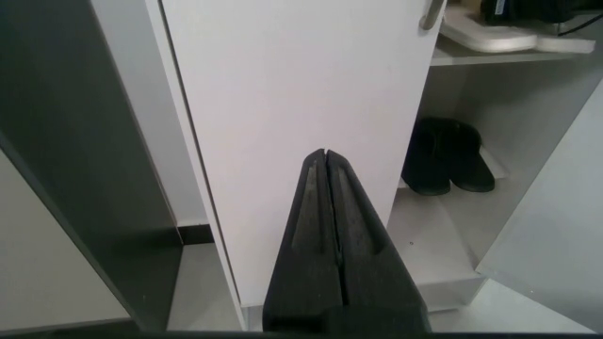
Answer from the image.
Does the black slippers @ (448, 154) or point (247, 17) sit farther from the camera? black slippers @ (448, 154)
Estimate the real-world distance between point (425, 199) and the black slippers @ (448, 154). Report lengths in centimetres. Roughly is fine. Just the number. 23
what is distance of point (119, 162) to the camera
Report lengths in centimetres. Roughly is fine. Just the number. 51
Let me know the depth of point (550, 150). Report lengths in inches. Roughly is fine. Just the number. 16
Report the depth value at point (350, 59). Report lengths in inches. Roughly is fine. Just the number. 11
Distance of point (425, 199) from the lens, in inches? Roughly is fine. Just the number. 28
